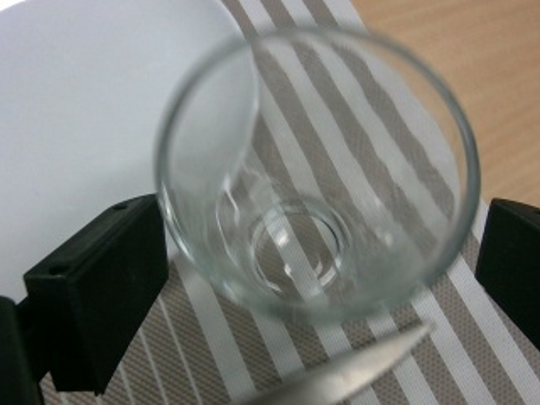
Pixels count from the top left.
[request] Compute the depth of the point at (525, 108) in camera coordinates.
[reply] In camera coordinates, the point at (525, 108) has a depth of 7.7 inches.
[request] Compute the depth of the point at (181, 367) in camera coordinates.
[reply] In camera coordinates, the point at (181, 367) has a depth of 6.3 inches.
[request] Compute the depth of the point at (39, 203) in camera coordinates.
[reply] In camera coordinates, the point at (39, 203) has a depth of 7.0 inches.
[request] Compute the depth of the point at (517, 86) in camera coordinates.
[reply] In camera coordinates, the point at (517, 86) has a depth of 7.8 inches.
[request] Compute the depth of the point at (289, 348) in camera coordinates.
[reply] In camera coordinates, the point at (289, 348) has a depth of 6.3 inches.
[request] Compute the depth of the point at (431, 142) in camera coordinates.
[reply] In camera coordinates, the point at (431, 142) has a depth of 7.3 inches.
